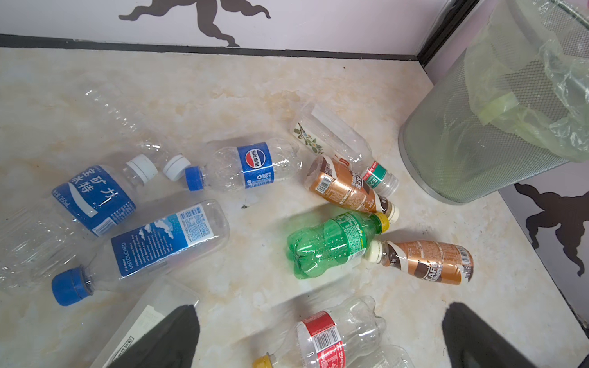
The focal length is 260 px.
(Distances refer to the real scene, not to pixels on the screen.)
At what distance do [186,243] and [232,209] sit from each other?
0.093 metres

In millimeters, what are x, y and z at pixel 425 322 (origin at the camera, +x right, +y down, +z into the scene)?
(204, 199, 396)

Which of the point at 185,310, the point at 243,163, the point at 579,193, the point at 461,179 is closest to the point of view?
the point at 185,310

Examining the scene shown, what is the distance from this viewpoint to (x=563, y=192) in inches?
20.28

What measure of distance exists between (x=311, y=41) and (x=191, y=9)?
260 millimetres

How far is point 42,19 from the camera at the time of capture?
1.369 feet

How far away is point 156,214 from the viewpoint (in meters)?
0.360

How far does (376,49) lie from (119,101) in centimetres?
60.9

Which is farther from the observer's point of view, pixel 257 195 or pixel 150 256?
pixel 257 195

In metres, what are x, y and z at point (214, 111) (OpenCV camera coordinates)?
(-0.131, -0.115, 0.448)

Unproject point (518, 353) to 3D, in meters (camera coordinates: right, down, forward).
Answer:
(0.059, 0.042, 0.066)

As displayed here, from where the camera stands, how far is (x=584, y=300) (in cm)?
51.8

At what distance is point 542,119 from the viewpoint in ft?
0.934

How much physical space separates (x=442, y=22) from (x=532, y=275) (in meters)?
0.624

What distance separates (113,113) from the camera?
399 millimetres

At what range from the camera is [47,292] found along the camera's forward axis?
0.304m

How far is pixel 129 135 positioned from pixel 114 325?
227mm

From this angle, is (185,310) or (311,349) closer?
(185,310)

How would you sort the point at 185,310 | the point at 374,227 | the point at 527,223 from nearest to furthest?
the point at 185,310, the point at 374,227, the point at 527,223

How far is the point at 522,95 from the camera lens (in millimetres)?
291

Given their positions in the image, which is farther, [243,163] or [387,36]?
[387,36]

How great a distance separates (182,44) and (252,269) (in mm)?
414

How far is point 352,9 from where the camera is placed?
1.865ft
